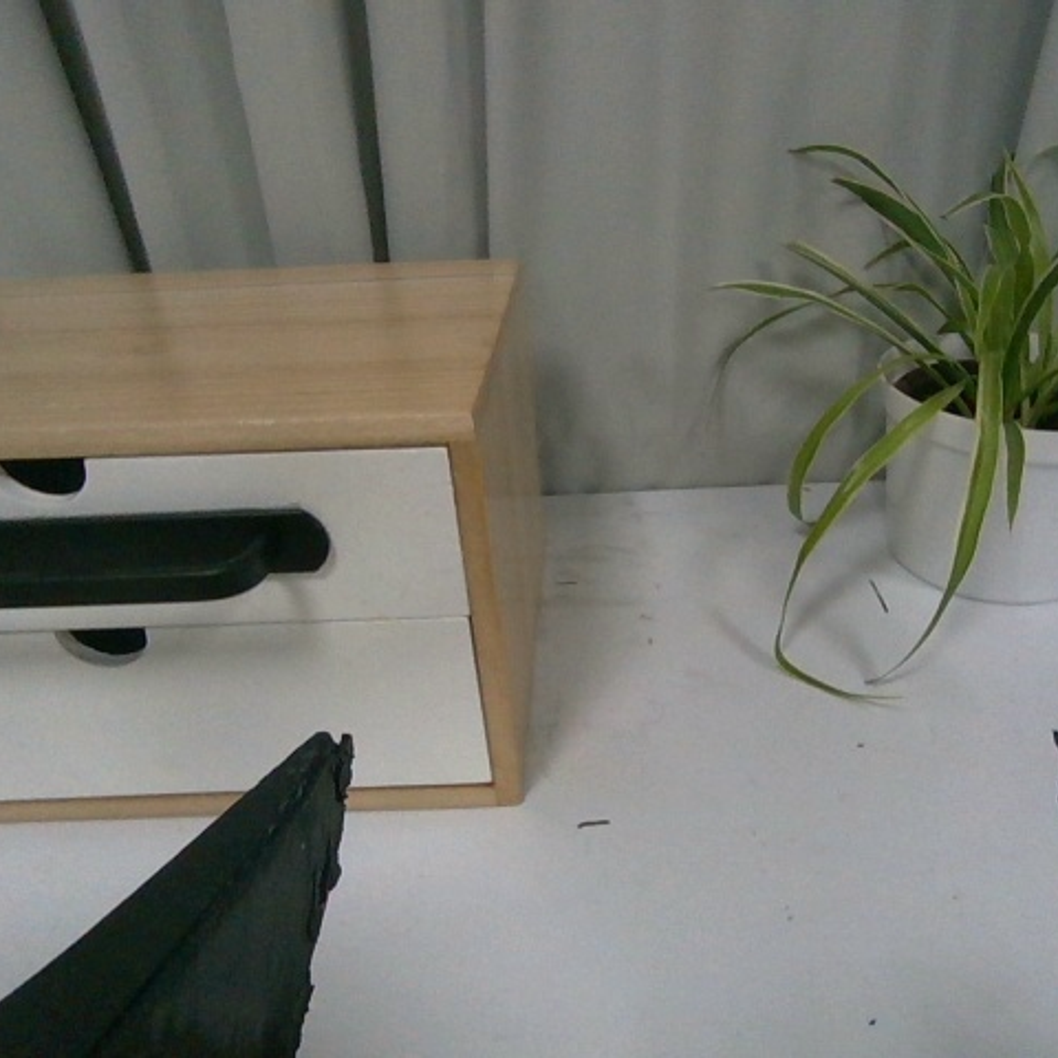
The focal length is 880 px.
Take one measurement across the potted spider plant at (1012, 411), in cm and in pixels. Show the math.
True size: about 29.5 cm
Edges: (1007, 157), (1017, 600)
Apparent size = sqrt((1017 - 1007)^2 + (600 - 157)^2) = 443 px
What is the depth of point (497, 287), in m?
0.504
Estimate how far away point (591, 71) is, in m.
0.552
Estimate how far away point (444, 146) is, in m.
0.563
